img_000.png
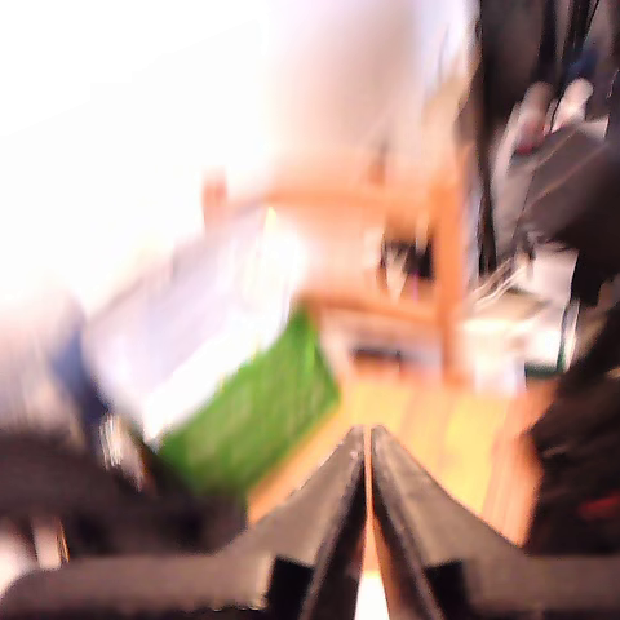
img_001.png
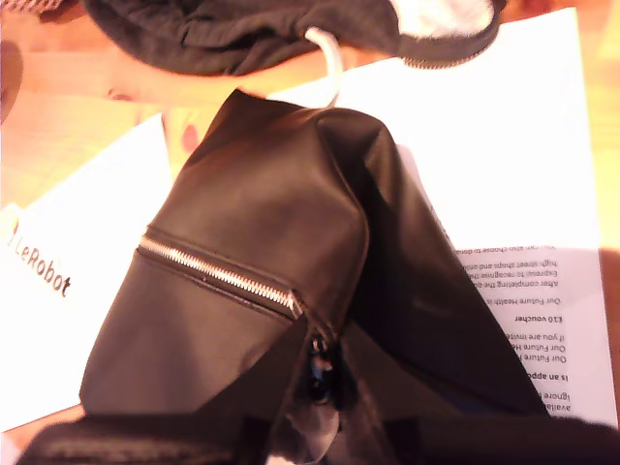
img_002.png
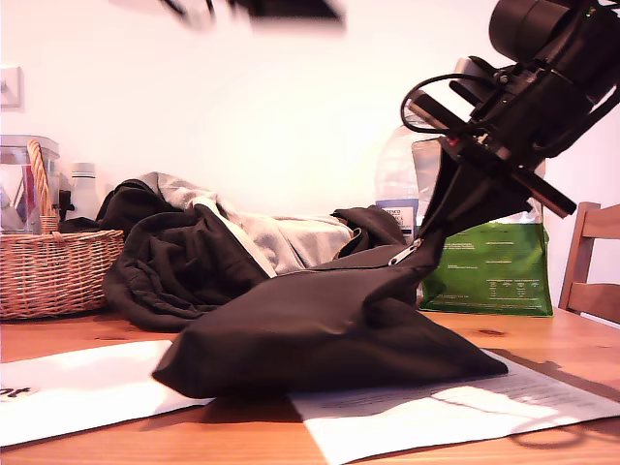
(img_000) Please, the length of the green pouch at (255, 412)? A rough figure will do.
169mm.
